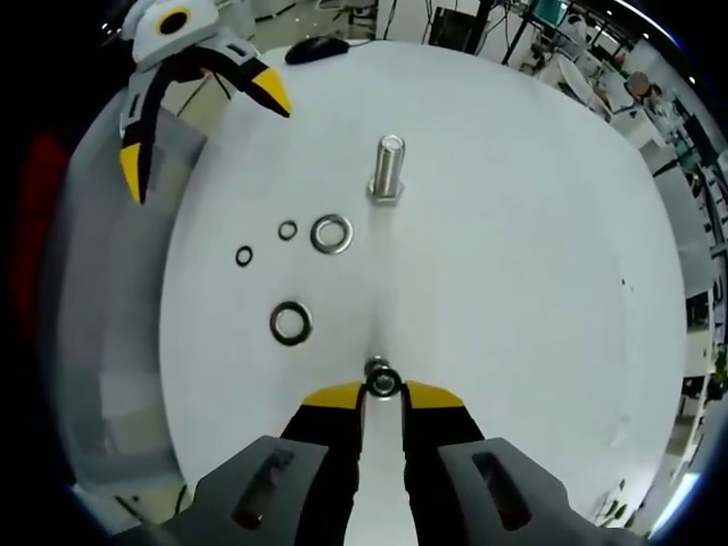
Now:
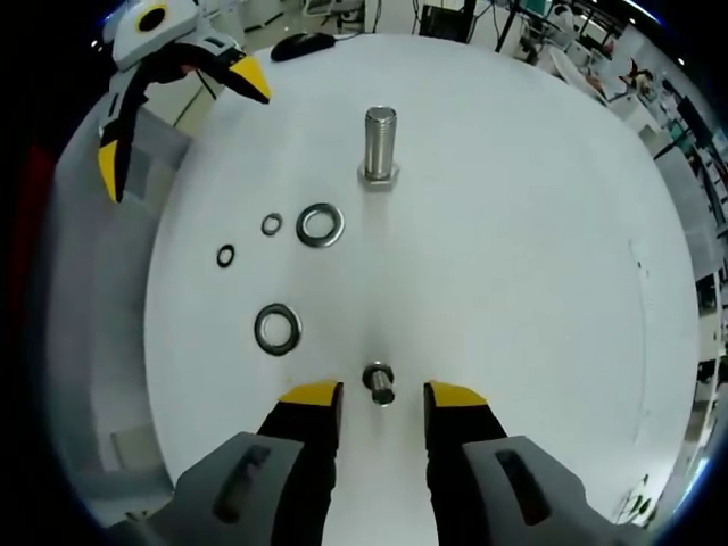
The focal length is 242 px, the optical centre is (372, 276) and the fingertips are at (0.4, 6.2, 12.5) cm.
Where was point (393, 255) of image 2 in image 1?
[394, 264]
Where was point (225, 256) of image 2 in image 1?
[243, 256]
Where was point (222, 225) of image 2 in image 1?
[239, 227]
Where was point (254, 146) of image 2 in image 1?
[270, 153]
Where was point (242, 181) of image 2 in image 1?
[259, 187]
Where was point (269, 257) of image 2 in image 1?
[284, 260]
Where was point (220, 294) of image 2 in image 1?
[237, 291]
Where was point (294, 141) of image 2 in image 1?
[308, 152]
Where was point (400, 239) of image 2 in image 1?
[402, 250]
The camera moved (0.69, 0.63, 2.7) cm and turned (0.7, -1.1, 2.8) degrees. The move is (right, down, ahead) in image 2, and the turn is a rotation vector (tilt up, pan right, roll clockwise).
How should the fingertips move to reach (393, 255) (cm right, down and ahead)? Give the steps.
In image 1: (394, 264)
Lens distortion: small
Without the rotation = (394, 264) rotated by (-0.7, 1.1, -2.8) degrees = (398, 266)
Disparity in y = 266 − 255 = 11 px
Pixels from centre = 266 − 276 = -10 px
Depth = (focal length × move down − pixels from centre × move ahead) / disparity = (242 × 0.63 − (-10) × 2.7) / 11 = (152.46 − (-27)) / 11 = 179.46 / 11 = 16.3 cm
Right of the camera = (x − centre x) × depth / focal length = (393 − 372) × 16.3 / 242 = 1.4 cm
Down from the camera = (y − centre y) × depth / focal length = (255 − 276) × 16.3 / 242 = -1.4 cm
From the fingertips = (right, down, depth) − fingertips = (1.4, -1.4, 16.3) − (0.4, 6.2, 12.5) = (1.0, -7.6, 3.8) cm
If I closed now, would that point be between the fingertips? no
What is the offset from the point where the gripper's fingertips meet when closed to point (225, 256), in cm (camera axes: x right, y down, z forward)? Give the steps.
In image 1: (243, 256)
Lens distortion: too large to triangulate
Depth by eye ≈ 16.9 cm
Right of the camera ≈ -11.9 cm
Down from the camera ≈ -1.6 cm
From the fingertips = (right, down, depth) − fingertips = (-11.9, -1.6, 16.9) − (0.4, 6.2, 12.5) = (-12.3, -7.8, 4.4) cm
If I closed now, would that point be between the fingertips? no
